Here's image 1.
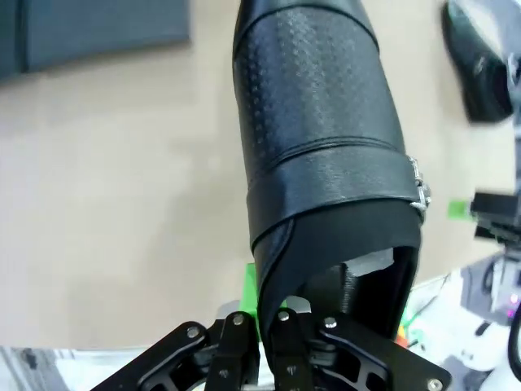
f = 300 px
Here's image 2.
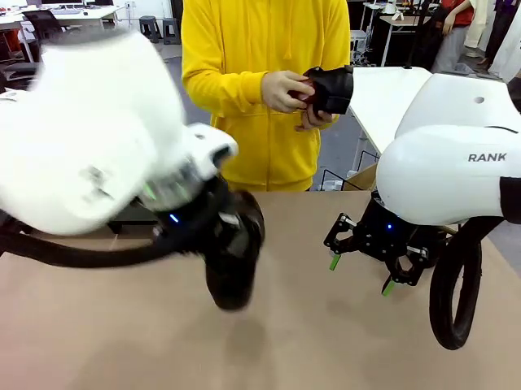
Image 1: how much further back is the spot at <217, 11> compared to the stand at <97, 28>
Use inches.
4 inches
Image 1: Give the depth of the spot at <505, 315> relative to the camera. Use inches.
79 inches
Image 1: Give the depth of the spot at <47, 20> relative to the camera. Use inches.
9 inches
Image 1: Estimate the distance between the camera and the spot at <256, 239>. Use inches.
4 inches
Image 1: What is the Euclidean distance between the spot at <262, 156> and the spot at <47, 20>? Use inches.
13 inches
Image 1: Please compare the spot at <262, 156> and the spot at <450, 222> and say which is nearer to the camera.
the spot at <262, 156>
